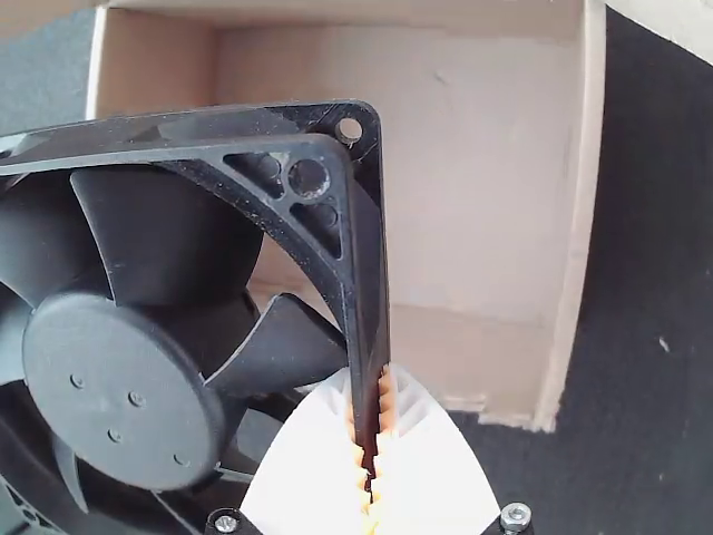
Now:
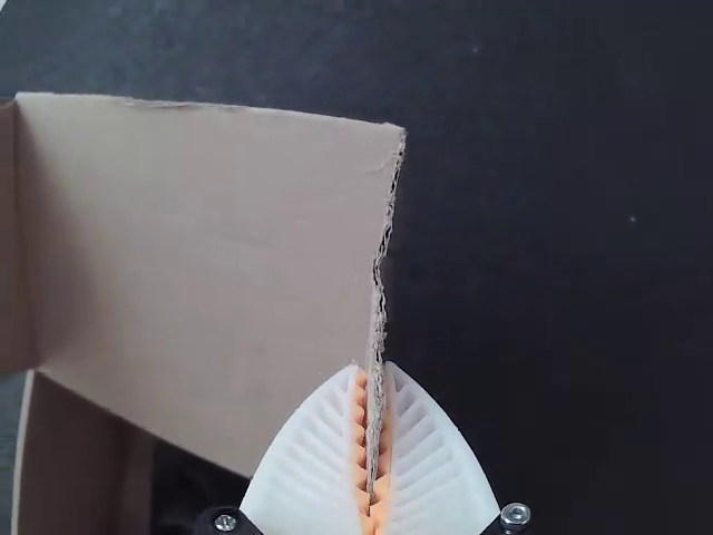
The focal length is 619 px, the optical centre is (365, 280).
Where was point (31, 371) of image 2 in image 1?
[106, 17]
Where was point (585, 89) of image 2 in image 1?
out of view
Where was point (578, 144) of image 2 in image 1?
out of view
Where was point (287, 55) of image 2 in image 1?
out of view
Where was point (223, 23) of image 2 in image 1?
out of view
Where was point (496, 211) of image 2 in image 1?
out of view
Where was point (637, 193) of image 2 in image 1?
out of view
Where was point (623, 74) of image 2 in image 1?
out of view
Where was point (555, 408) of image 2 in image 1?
out of view
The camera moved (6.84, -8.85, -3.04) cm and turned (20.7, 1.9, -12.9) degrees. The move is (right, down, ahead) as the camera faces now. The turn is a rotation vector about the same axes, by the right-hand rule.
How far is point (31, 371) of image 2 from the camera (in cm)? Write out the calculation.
In image 1: (106, 17)
Lens distortion: too large to triangulate
Depth ≈ 24.4 cm
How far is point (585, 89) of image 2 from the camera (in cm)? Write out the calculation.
In image 1: out of view, so can't triangulate
Depth ≈ 28.9 cm
